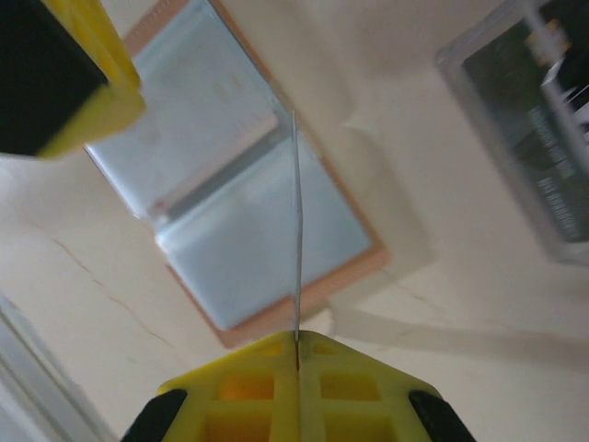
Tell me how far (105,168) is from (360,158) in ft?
0.427

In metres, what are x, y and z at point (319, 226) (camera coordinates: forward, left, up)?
(0.170, -0.013, -0.002)

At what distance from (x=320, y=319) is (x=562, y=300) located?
111mm

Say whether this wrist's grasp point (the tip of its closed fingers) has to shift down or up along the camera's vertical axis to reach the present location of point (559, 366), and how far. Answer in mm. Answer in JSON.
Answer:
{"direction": "down", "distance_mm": 35}

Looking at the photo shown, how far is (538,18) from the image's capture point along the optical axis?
0.116 meters

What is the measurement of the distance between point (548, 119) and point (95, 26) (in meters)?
0.162

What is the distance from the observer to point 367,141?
16.3 cm

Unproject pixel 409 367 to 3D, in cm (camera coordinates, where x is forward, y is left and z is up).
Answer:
(18.5, -6.0, -7.5)

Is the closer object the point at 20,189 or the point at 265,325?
the point at 265,325

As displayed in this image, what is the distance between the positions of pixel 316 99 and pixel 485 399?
16.9cm

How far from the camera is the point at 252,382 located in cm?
7.1

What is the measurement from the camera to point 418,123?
15.7 centimetres

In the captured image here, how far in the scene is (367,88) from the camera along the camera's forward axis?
158mm

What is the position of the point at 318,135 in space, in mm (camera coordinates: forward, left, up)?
(168, -12, 39)

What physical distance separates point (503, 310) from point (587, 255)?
0.041 meters

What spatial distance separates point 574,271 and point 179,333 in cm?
20.3

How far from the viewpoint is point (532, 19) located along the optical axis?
0.117 metres

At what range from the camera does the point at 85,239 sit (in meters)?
0.212

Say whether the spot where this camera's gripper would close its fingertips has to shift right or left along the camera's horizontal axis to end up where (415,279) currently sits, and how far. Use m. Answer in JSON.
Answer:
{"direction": "right", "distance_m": 0.058}

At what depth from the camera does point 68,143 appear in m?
0.113

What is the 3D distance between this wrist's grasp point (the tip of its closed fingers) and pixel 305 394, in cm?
3.3

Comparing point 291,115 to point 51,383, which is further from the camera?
point 51,383

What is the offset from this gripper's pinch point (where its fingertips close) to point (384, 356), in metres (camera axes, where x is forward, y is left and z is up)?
(0.092, -0.046, -0.036)

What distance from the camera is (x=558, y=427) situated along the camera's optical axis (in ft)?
0.572

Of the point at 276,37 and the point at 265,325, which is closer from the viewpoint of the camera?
the point at 276,37

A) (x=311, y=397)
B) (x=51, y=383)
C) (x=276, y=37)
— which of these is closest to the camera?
(x=311, y=397)

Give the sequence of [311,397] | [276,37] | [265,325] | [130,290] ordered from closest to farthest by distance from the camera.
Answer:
[311,397] → [276,37] → [265,325] → [130,290]
